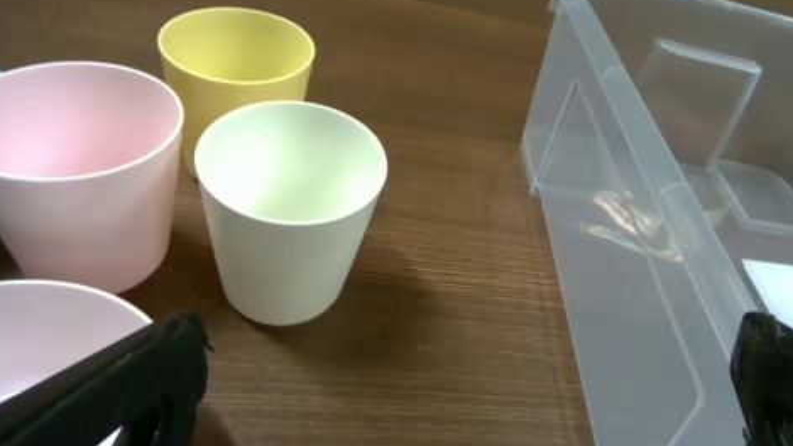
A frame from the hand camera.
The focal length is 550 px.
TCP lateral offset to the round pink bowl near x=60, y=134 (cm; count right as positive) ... -18.4
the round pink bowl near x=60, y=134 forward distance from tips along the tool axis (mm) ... 148
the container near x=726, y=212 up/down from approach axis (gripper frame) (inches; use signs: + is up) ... -6.3
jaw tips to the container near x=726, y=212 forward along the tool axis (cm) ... 28.6
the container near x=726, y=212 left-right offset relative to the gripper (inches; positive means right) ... 7.6
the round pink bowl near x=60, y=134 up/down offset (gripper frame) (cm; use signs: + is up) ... -3.0
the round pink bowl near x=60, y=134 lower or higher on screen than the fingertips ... higher
